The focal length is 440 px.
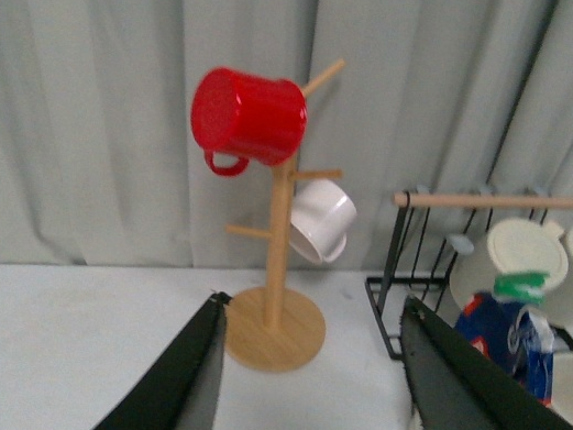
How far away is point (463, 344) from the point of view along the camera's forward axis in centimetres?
8.2

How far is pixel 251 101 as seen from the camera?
12.63 inches

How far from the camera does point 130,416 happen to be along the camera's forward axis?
0.208 ft

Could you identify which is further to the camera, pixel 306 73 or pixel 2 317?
pixel 2 317

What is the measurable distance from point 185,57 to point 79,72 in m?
0.104

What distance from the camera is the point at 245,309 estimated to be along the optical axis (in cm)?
52.5

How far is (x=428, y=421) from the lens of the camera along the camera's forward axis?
0.089m

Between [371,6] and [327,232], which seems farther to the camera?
[327,232]

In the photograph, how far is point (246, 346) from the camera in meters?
0.481

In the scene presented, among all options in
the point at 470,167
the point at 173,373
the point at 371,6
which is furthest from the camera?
the point at 470,167

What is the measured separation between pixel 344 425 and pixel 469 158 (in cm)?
31.8

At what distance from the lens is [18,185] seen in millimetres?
481

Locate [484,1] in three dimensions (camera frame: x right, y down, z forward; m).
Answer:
(0.187, -0.202, 0.417)

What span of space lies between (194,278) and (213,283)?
0.028 m

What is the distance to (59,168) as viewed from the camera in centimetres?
47.7

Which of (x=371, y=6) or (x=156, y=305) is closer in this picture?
(x=371, y=6)

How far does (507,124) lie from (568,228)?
0.433 feet

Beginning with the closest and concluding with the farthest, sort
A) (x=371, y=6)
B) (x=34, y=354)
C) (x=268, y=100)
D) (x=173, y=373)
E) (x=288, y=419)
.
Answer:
(x=173, y=373)
(x=268, y=100)
(x=371, y=6)
(x=288, y=419)
(x=34, y=354)

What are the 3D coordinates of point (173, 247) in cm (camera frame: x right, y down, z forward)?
(-14.7, 4.3, 56.5)

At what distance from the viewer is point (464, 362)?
7.8 cm

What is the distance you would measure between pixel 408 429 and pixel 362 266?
22.6 centimetres

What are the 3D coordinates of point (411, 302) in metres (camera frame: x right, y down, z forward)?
(0.027, 0.019, 0.096)

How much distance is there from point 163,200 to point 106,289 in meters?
0.146
